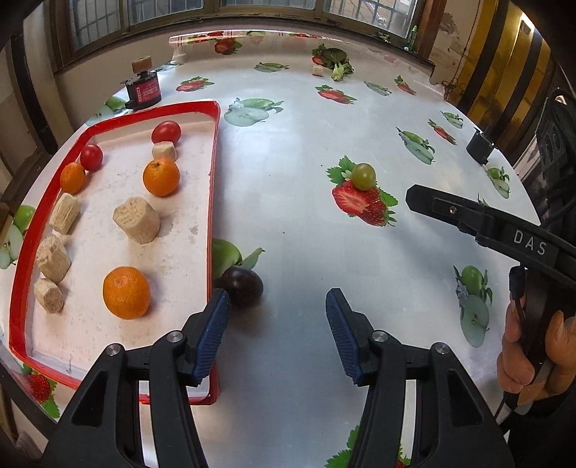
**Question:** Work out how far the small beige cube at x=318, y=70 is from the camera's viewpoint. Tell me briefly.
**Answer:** Its depth is about 38.9 centimeters.

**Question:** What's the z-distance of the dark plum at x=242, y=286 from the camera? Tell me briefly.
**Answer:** The camera is 12.9 centimeters from the dark plum at x=242, y=286.

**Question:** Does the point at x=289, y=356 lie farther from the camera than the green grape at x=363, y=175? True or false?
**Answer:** False.

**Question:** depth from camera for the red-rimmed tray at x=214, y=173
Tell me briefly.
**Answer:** It's roughly 18.8 centimeters from the lens.

